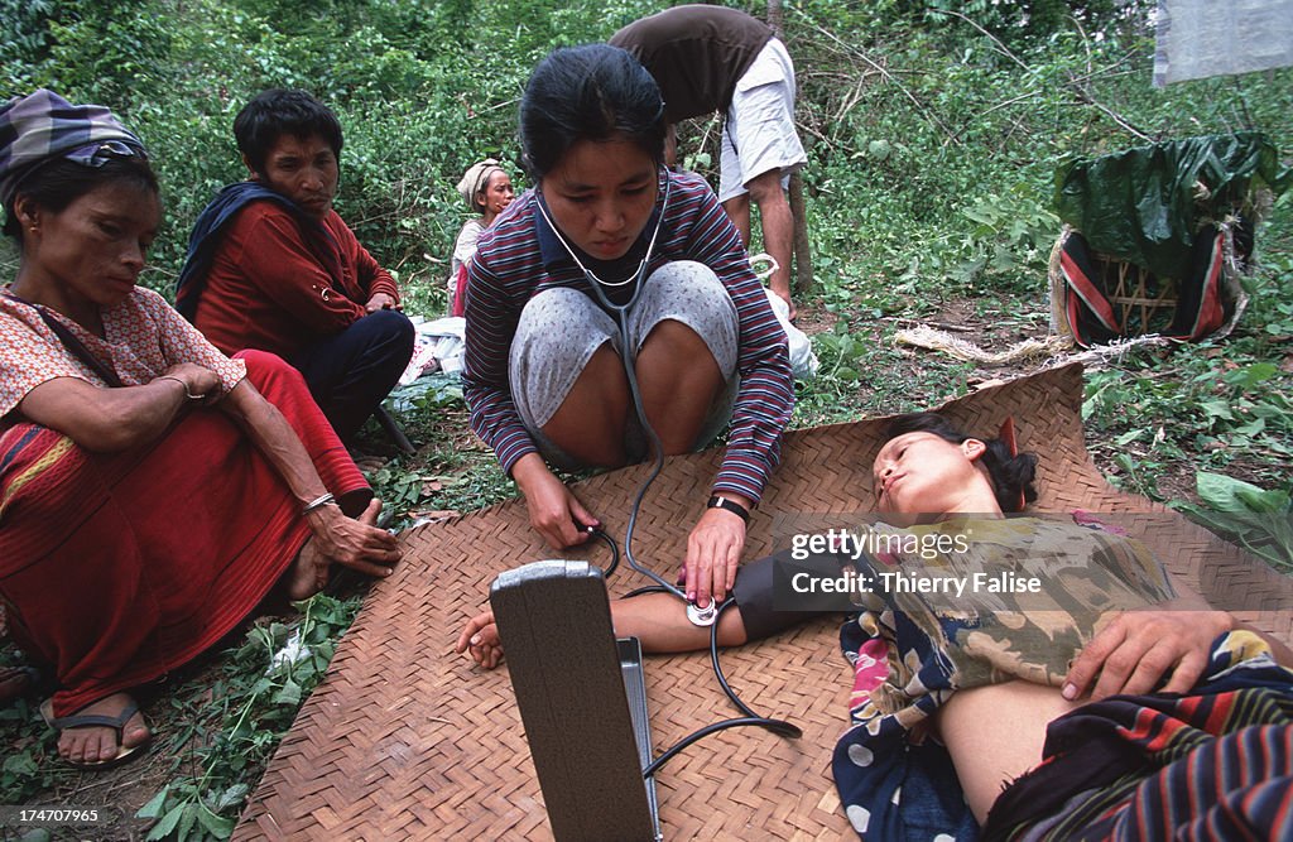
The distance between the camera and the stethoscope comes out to 1.3 m.
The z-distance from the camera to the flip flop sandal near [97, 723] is 1.1 m.
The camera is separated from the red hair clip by 1.2 m.
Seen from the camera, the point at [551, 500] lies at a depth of 1.2 m.
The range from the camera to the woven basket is 1.9 m.
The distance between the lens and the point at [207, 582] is 1.2 m.
